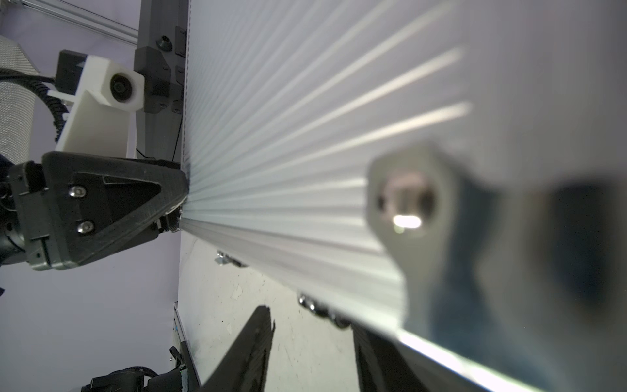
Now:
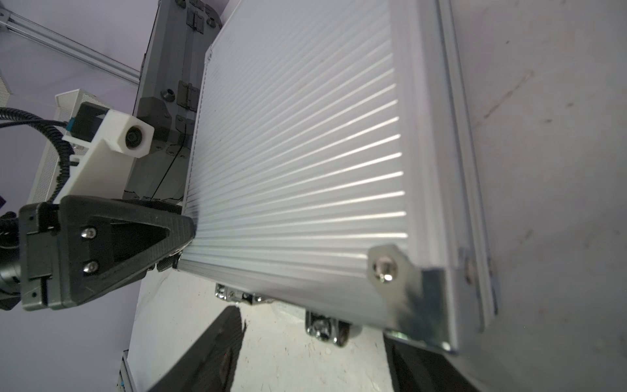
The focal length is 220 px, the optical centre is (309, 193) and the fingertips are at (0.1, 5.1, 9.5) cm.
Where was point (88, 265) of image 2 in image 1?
[81, 225]
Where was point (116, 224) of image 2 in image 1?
[115, 183]
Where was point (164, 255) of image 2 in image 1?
[159, 213]
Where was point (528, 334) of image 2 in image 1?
out of view
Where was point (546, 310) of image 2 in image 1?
out of view
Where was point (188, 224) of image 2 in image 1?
[179, 178]
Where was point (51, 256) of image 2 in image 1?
[45, 217]
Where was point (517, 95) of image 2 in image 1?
out of view
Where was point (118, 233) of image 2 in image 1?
[114, 190]
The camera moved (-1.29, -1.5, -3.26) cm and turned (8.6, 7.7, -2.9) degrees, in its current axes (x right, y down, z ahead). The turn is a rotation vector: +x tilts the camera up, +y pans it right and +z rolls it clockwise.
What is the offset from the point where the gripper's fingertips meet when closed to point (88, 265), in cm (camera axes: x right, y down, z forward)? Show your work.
Same point in image 1: (81, 225)
Lens distortion: small
Corrected for the turn = (81, 225) rotated by (-8.6, -7.7, 2.9) degrees = (-3, 254)
Parallax in x = -3 - 88 = -91 px
Pixels from centre = -3 - 309 = -312 px
Depth = (focal length * move right - pixels from centre * move ahead) / parallax = (220 * (-1.29) - (-312) * (-3.26)) / (-91) = (-283.8 - 1017.12) / (-91) = -1300.92 / (-91) = 14.3 cm
Right of the camera: about -14.4 cm
Down from the camera: about 4.4 cm
Offset = (right, down, depth) - fingertips = (-14.4, 4.4, 14.3) - (0.1, 5.1, 9.5) = (-14.5, -0.7, 4.8) cm
Between the fingers? no
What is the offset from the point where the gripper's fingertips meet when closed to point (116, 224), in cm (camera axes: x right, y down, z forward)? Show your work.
Same point in image 1: (115, 183)
Lens distortion: small
Corrected for the turn = (115, 183) rotated by (-8.6, -7.7, 2.9) degrees = (55, 205)
Parallax in x = 55 - 116 = -61 px
Pixels from centre = 55 - 309 = -254 px
Depth = (focal length * move right - pixels from centre * move ahead) / parallax = (220 * (-1.29) - (-254) * (-3.26)) / (-61) = (-283.8 - 828.04) / (-61) = -1111.84 / (-61) = 18.2 cm
Right of the camera: about -16.0 cm
Down from the camera: about 2.4 cm
Offset = (right, down, depth) - fingertips = (-16.0, 2.4, 18.2) - (0.1, 5.1, 9.5) = (-16.1, -2.7, 8.7) cm
Between the fingers? no
